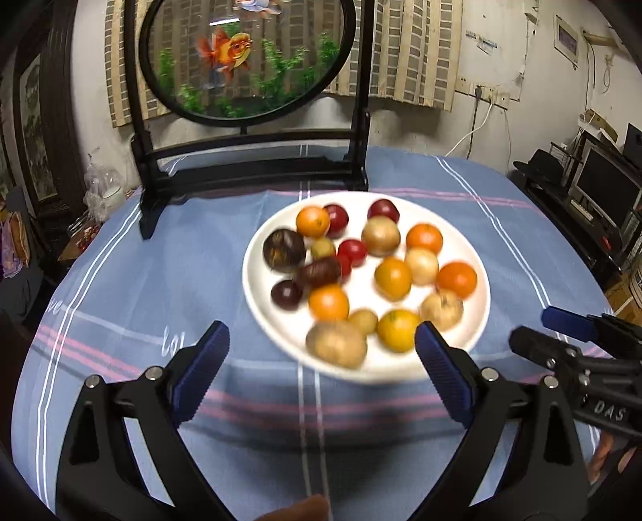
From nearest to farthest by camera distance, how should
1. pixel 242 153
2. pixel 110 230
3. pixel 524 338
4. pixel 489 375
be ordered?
pixel 489 375
pixel 524 338
pixel 110 230
pixel 242 153

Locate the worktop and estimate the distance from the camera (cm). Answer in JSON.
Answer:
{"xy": [120, 280], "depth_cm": 23.7}

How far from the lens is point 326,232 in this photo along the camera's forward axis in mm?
260

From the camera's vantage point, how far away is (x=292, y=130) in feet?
1.06

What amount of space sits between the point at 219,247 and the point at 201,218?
0.275 feet

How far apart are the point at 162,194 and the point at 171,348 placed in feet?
0.91

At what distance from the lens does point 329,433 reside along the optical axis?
0.15 metres

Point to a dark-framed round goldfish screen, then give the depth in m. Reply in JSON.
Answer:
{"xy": [249, 60], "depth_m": 0.240}

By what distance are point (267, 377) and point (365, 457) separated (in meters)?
0.10

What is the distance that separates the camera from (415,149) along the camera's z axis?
0.97 m

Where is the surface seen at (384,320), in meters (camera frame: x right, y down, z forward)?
(0.048, 0.050, 0.178)

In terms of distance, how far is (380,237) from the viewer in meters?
0.26

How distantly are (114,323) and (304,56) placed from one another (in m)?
0.40

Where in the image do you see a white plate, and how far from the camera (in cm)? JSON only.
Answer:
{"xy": [257, 296], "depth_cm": 20.8}

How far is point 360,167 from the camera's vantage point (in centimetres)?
34.8

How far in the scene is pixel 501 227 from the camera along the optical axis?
0.32 m

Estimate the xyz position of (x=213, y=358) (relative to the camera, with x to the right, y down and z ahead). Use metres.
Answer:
(-0.046, 0.045, 0.092)

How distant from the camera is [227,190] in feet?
1.30

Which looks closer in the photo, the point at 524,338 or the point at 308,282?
the point at 524,338

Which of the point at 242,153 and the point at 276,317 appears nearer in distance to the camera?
the point at 276,317
